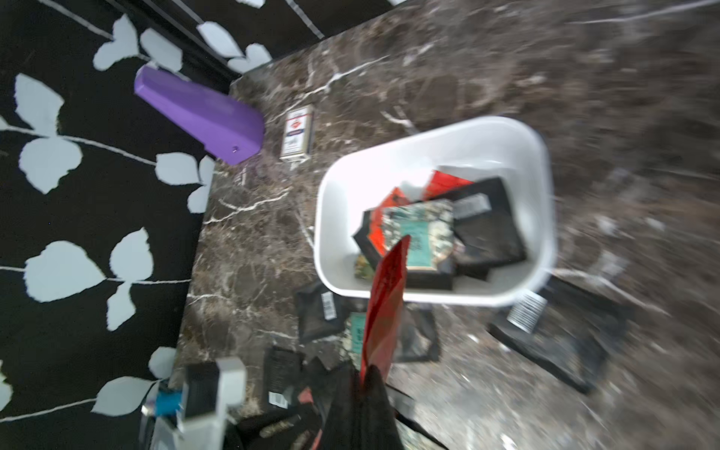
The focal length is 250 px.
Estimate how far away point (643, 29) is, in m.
0.243
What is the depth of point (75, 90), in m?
0.446
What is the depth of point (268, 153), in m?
0.513
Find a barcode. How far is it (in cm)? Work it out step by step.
Location: (523, 316)
Endpoints: (517, 326), (536, 294)
Span in the image = sqrt((536 - 517)^2 + (326 - 294)^2) = 37 px
Actual span: about 3.5 cm
Distance from the camera = focal length * actual span / span in the image = 250 * 3.5 / 37 = 23.6 cm
